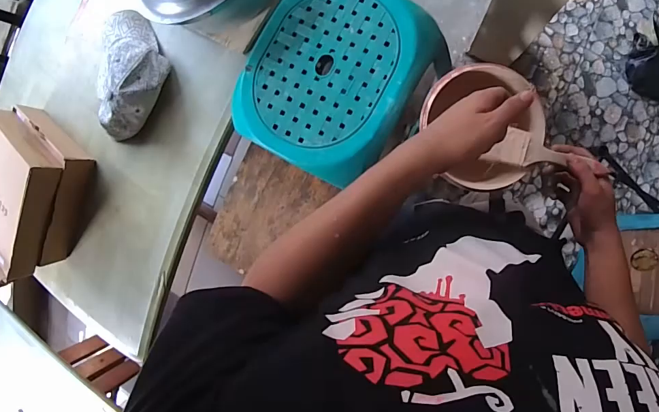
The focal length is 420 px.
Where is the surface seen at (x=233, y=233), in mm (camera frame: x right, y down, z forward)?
(-289, 82, 1228)

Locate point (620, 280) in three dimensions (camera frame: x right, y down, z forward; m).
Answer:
(0.346, 0.096, 0.412)

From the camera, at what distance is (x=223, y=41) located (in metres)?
0.719

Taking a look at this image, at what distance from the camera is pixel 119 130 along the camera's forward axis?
738 mm

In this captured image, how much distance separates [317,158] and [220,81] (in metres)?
0.273

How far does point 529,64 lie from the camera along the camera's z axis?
1315mm

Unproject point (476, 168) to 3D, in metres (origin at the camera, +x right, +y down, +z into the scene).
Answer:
(0.195, -0.050, 0.531)

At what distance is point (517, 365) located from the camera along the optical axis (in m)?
0.211

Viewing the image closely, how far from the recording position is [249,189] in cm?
120.1

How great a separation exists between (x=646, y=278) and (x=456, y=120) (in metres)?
0.817

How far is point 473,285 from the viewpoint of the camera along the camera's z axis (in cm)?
29.8

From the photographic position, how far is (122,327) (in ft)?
2.820

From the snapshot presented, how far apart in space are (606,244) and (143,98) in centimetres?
78.8

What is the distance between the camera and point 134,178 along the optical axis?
2.648ft

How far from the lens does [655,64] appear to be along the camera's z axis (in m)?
1.187

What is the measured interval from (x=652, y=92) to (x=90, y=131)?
186.9 centimetres
